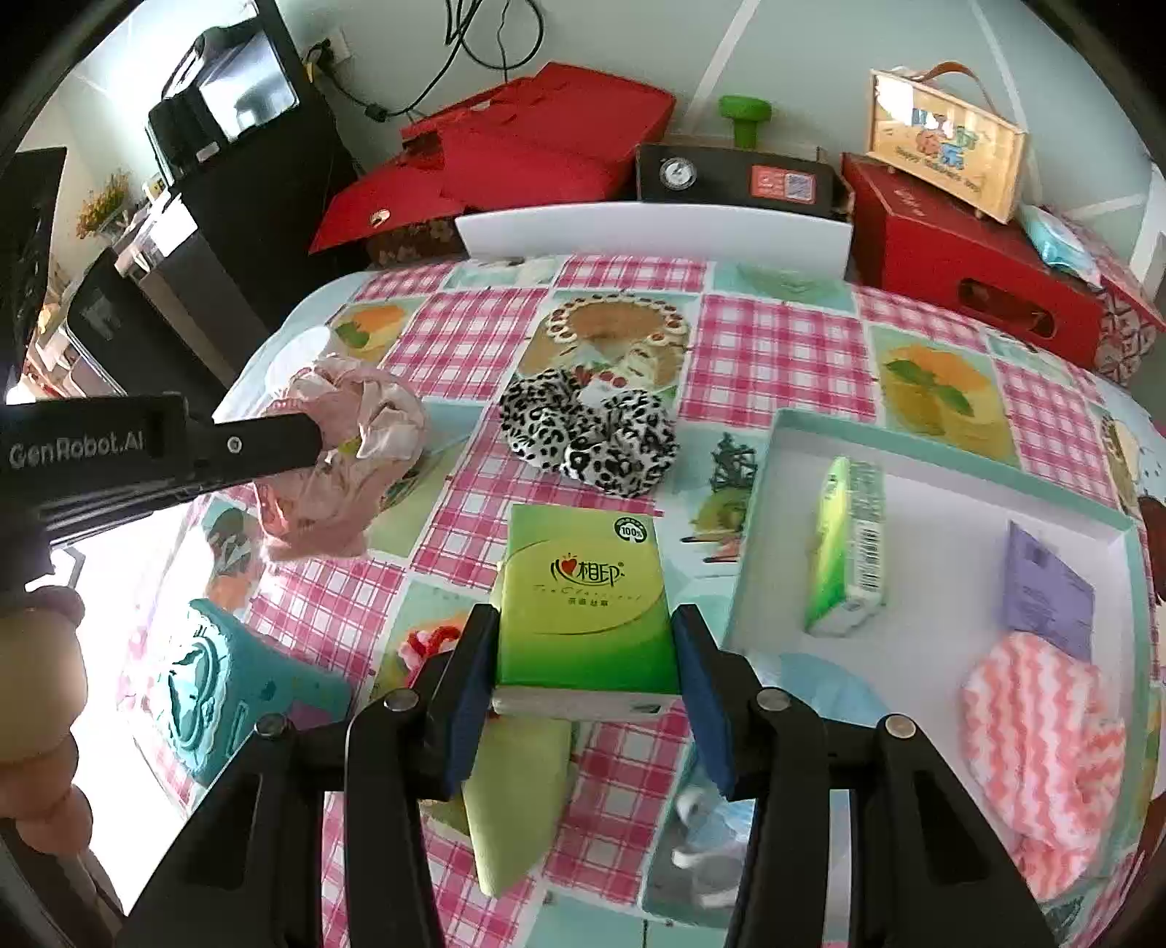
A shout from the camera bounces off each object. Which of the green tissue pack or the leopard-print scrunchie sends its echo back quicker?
the green tissue pack
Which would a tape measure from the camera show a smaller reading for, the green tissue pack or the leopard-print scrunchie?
the green tissue pack
